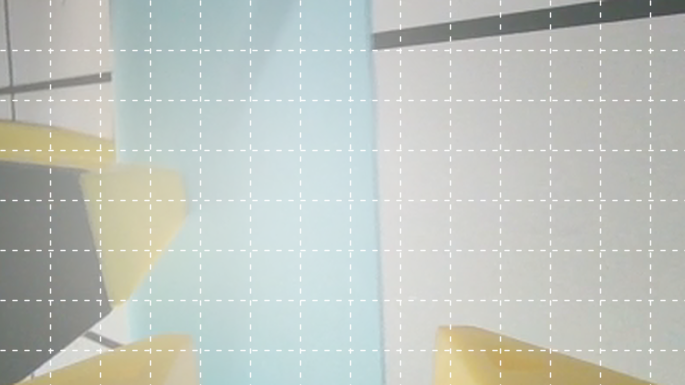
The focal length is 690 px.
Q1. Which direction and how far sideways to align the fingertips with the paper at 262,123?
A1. 0.5 inches left, roughly.

